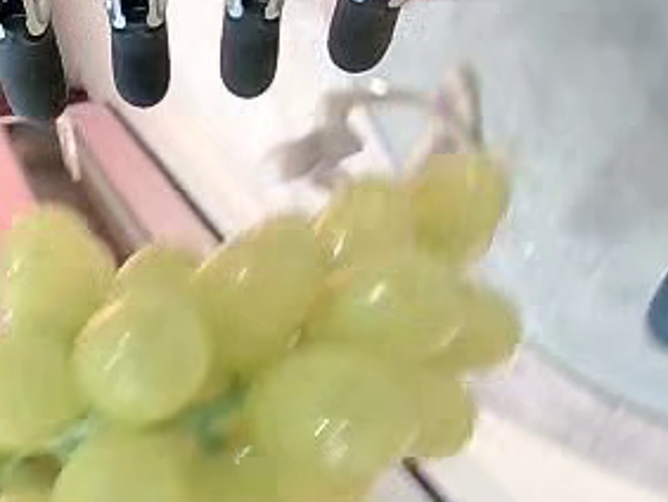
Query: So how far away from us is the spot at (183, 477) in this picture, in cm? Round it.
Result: 11 cm.
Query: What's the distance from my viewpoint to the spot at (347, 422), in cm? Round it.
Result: 11 cm.
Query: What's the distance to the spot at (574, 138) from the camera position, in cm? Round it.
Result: 68 cm.
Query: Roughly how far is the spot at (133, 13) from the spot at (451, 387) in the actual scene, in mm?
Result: 95 mm.
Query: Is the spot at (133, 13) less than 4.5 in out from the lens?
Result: No.
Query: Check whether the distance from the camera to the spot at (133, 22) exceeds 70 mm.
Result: Yes.
